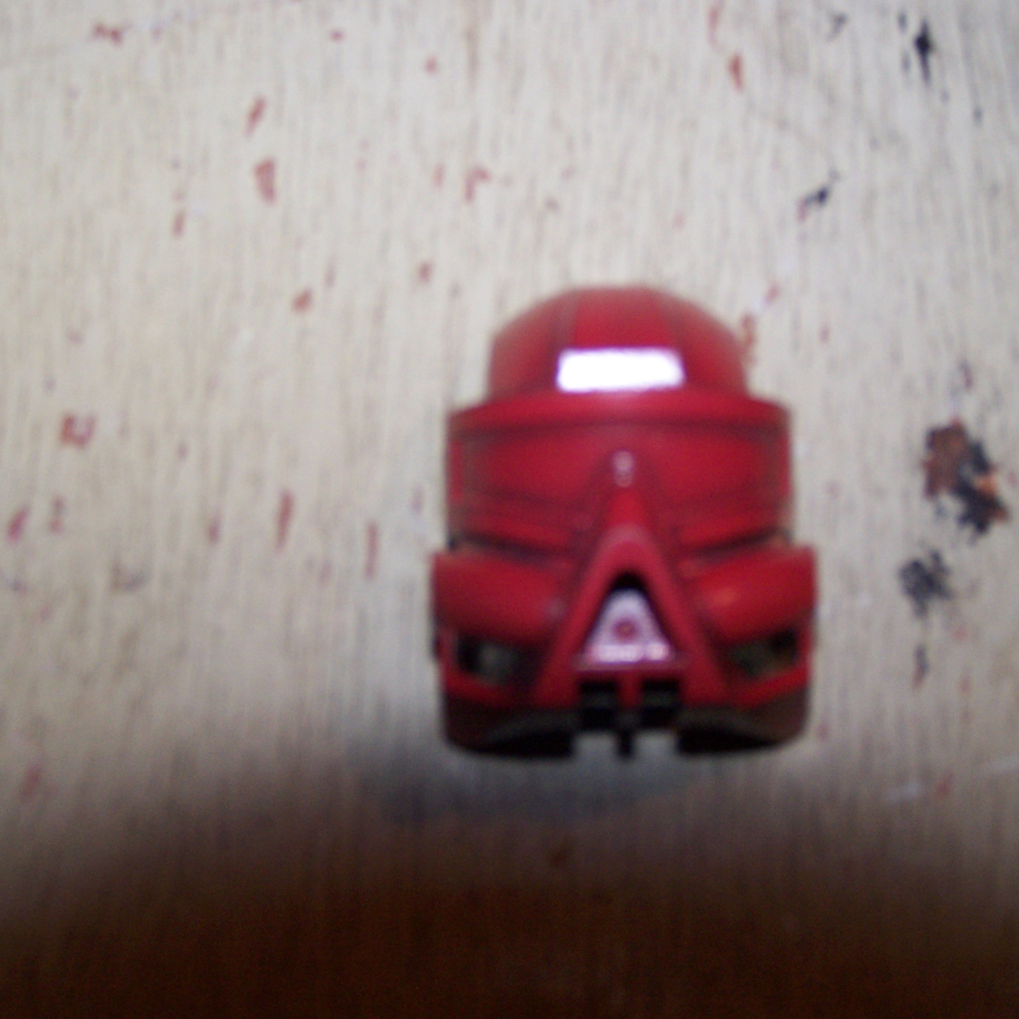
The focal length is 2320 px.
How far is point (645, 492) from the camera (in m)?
0.16
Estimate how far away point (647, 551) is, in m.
0.16
